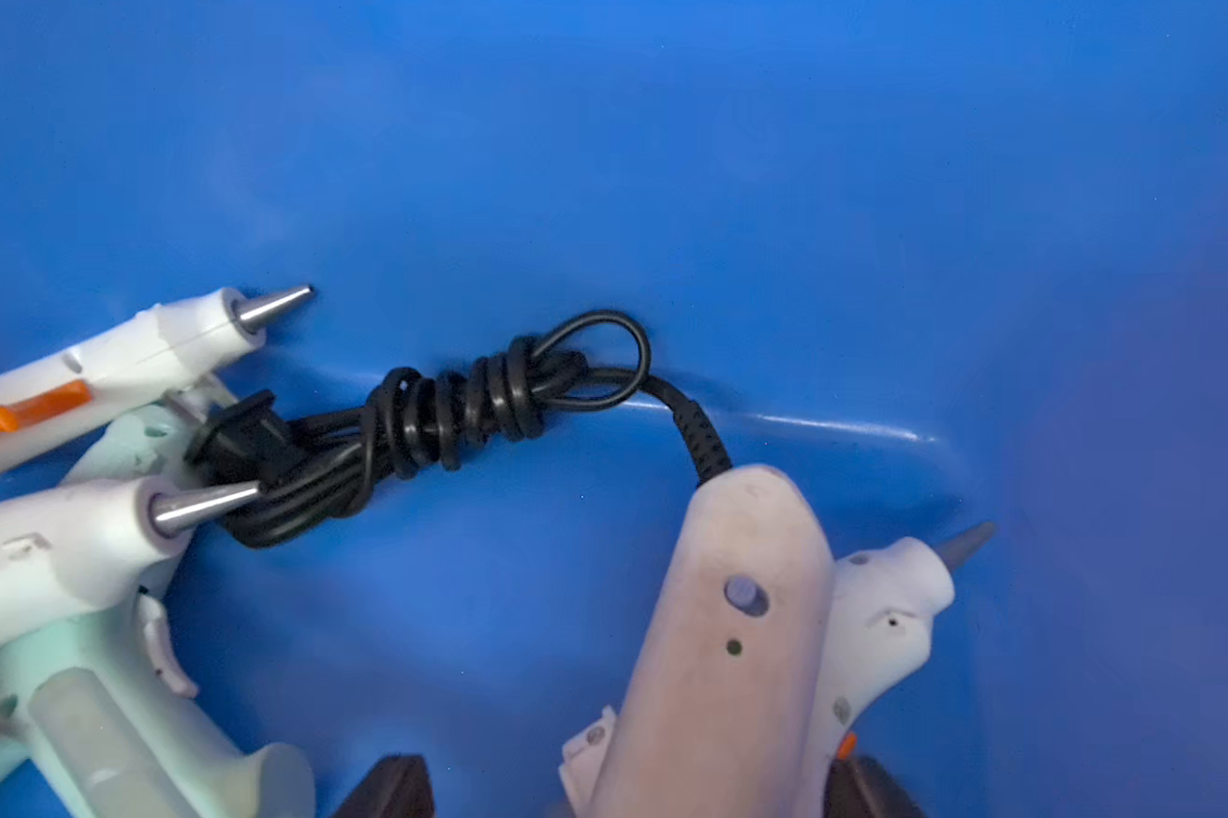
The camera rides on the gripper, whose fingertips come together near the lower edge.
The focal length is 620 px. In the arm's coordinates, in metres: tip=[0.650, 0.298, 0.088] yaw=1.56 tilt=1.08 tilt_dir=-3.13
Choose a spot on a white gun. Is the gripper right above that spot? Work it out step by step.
White gun: pixel (703, 702)
Going straight down, the gripper lands at: (645, 807)
Error right in the image ≈ 0.011 m
Error up in the image ≈ 0.016 m
Image right, in the arm's axes = (cos(yaw), sin(yaw)) = (cos(1.56), sin(1.56)) = (0.011, 1.000)
Image up, in the arm's axes = (-sin(yaw), cos(yaw)) = (-1.000, 0.011)
Move = error right × image right + error up × image up = 0.011 × (0.011, 1.000) + 0.016 × (-1.000, 0.011) = (-0.016, 0.011) m
New position = tip + move = (0.650, 0.298) + (-0.016, 0.011) = (0.634, 0.309) m
Distance to move = √((-0.016)² + 0.011²) = 0.019 m
Lined up (within 0.02 m)? 0.019 < 0.02, so yes
